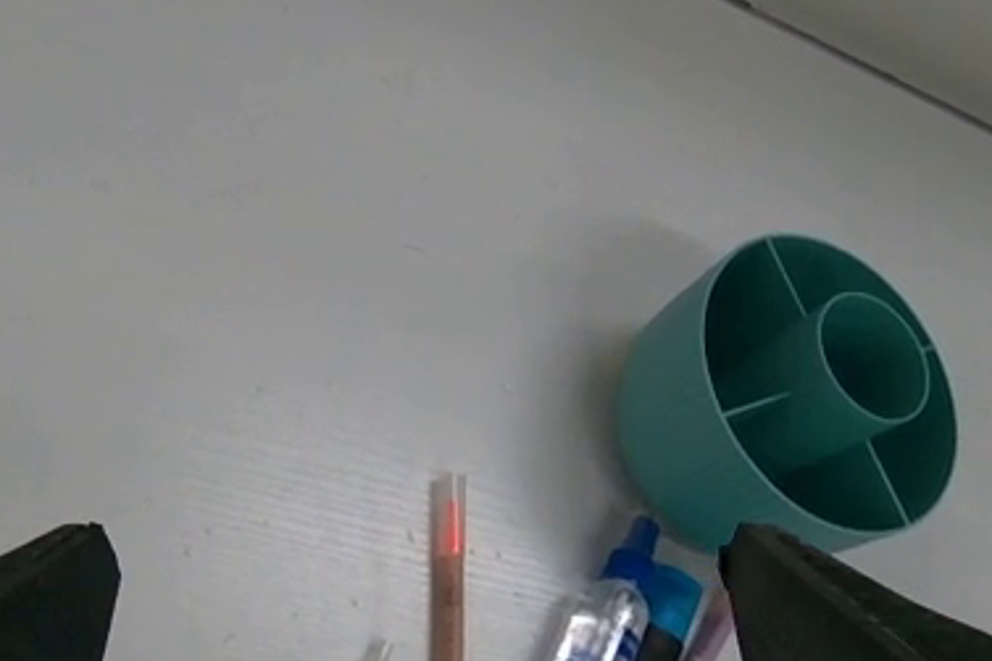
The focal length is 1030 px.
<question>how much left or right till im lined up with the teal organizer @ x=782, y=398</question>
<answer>147 millimeters right</answer>
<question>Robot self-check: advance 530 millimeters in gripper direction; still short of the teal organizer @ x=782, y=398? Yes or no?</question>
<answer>no</answer>
